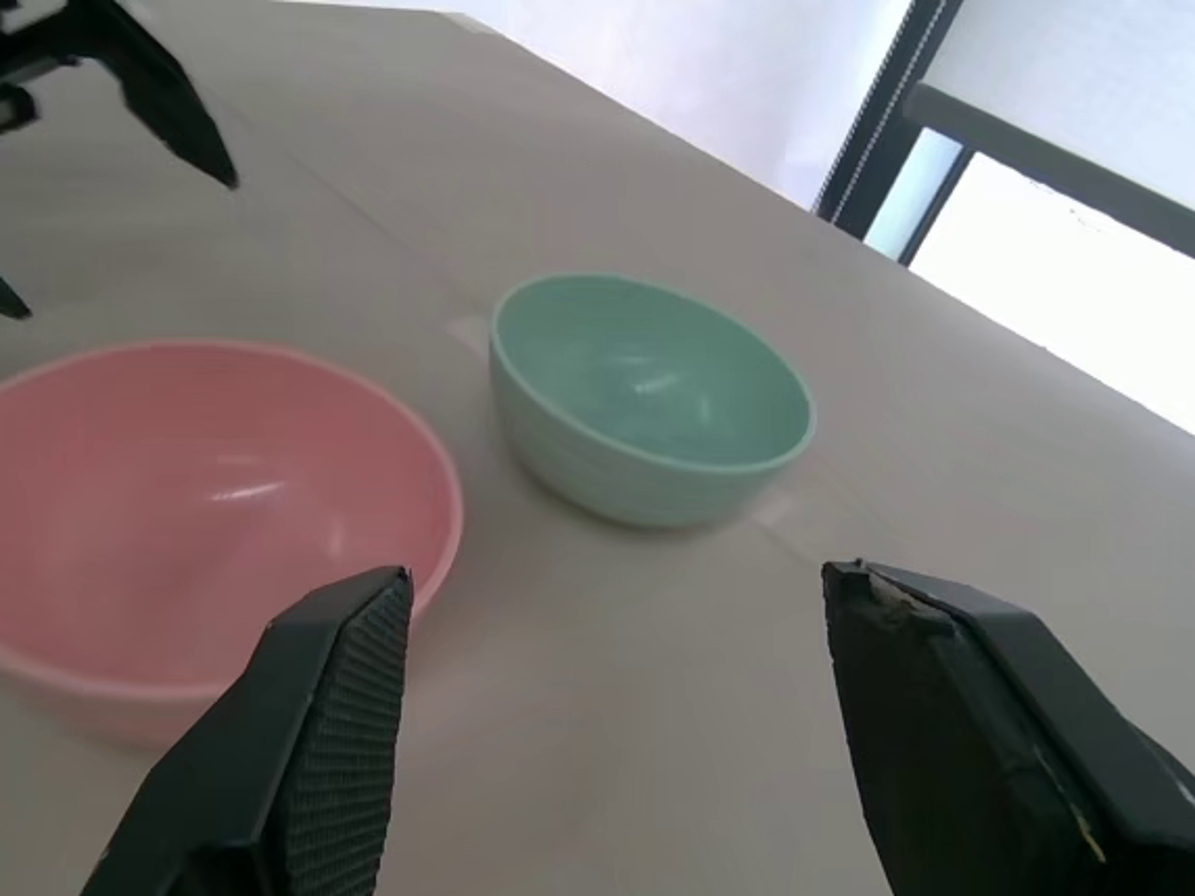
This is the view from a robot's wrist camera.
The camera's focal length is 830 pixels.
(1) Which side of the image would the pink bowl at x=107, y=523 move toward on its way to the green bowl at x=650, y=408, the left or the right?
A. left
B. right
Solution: B.
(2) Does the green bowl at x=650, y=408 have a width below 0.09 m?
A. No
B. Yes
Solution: A.
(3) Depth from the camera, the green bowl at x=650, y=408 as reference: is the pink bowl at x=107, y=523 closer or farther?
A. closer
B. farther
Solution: A.
